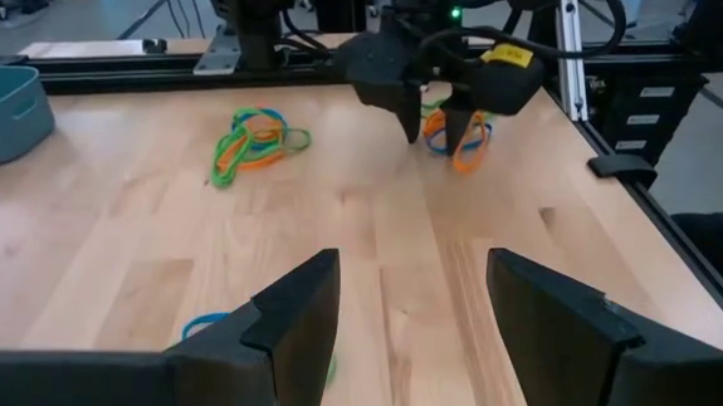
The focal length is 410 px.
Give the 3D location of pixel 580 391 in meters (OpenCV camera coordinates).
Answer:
(0.036, 0.031, 0.066)

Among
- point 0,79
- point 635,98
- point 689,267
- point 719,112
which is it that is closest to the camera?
point 689,267

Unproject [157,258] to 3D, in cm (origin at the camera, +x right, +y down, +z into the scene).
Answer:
(-15.6, 4.2, 31.7)

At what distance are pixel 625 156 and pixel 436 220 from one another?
0.206 m

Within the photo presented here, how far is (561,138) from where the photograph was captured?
42.2cm

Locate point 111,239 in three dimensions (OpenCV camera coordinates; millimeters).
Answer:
(-201, 29, 333)

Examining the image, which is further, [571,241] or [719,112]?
[719,112]

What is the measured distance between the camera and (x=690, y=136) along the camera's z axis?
184.8 centimetres

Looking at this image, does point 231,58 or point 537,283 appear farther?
point 231,58

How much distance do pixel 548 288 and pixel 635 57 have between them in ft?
1.966

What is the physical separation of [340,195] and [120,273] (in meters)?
0.180

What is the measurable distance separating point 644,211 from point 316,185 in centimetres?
28.8

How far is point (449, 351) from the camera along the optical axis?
0.251m

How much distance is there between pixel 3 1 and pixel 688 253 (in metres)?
4.538

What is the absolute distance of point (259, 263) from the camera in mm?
310

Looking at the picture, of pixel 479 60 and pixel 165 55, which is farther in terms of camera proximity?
pixel 165 55

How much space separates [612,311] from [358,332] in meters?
0.211

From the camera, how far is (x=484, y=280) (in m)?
0.291

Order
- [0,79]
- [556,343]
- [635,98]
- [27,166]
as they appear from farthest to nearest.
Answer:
[635,98] > [0,79] > [27,166] > [556,343]

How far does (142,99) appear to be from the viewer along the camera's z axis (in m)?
0.509

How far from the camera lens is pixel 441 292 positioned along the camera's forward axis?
28.5 cm

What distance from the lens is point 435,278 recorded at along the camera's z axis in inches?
11.59

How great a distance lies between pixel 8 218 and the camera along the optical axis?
0.356 meters
